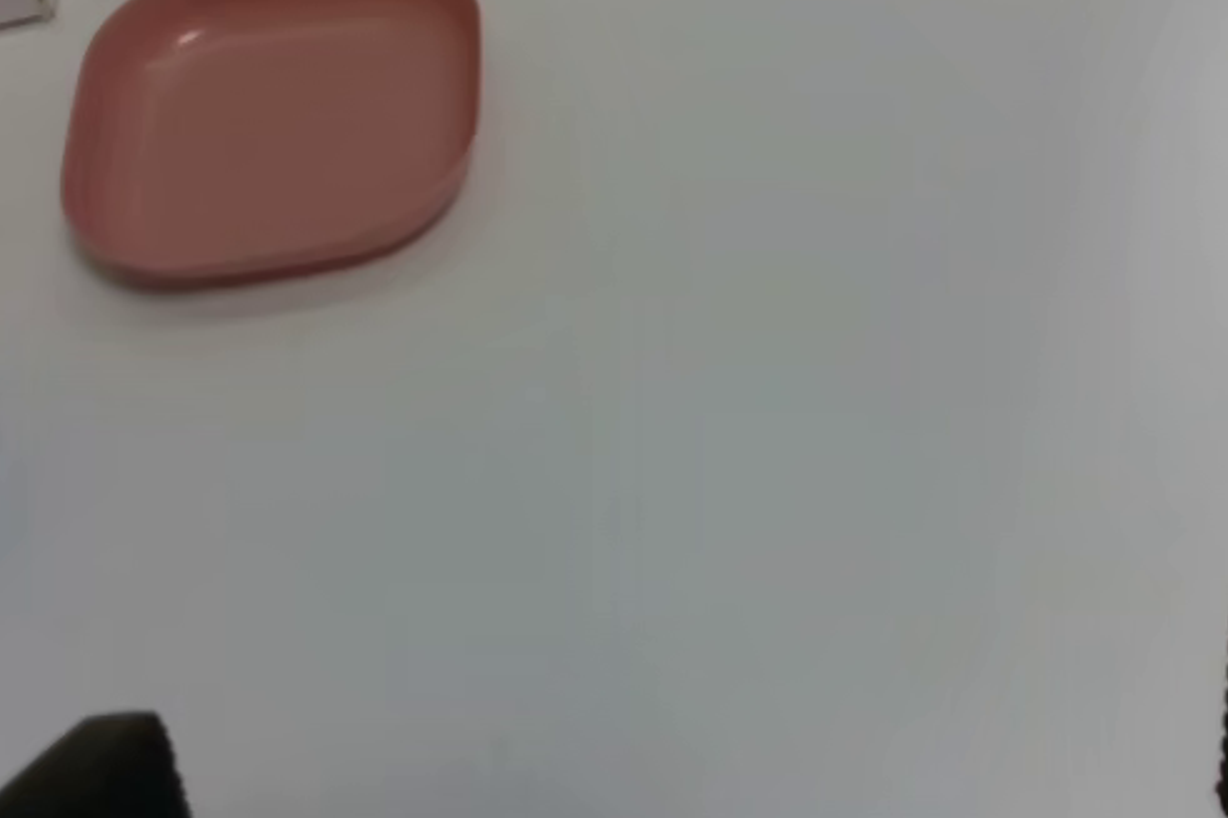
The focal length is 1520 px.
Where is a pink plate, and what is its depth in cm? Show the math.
Location: (276, 113)
Endpoints: (65, 137), (481, 100)
Apparent span = sqrt((481 - 65)**2 + (137 - 100)**2) = 418 px
Real span ~ 13.5 cm
Distance from the camera = focal length * real span / apparent span = 1520 * 13.5 / 418 = 49.1 cm
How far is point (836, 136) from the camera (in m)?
0.510
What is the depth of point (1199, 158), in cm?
50.0
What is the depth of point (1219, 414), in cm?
43.4
